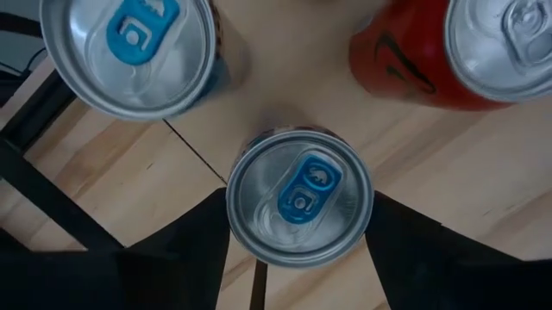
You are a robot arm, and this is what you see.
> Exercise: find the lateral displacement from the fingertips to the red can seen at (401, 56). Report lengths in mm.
41 mm right
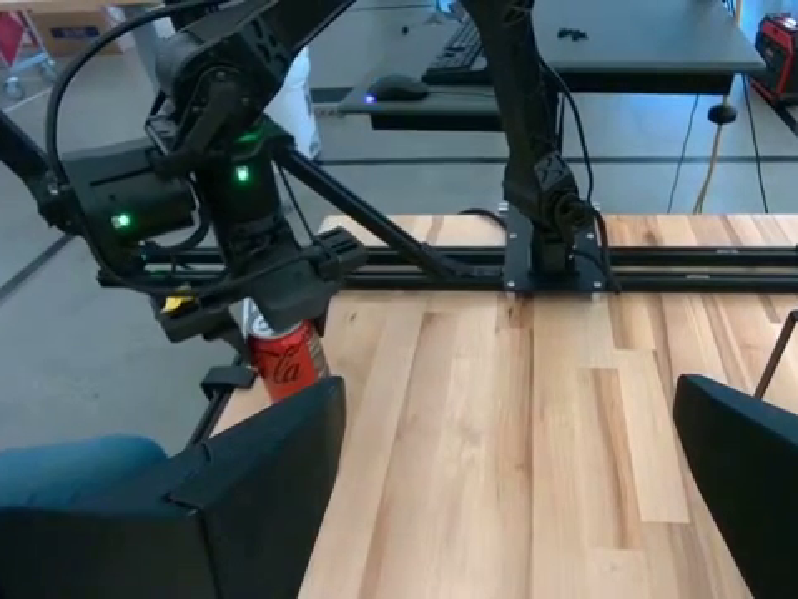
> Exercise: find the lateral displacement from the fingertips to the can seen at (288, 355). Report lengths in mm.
176 mm left
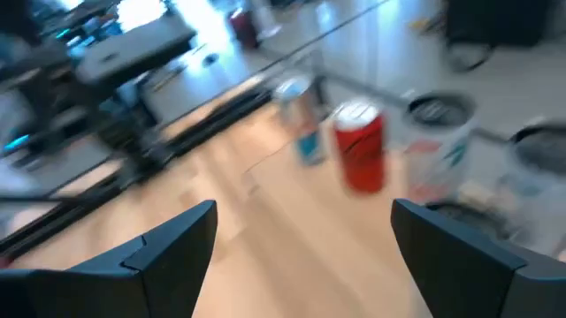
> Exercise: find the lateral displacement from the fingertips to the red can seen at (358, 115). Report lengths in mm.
80 mm right
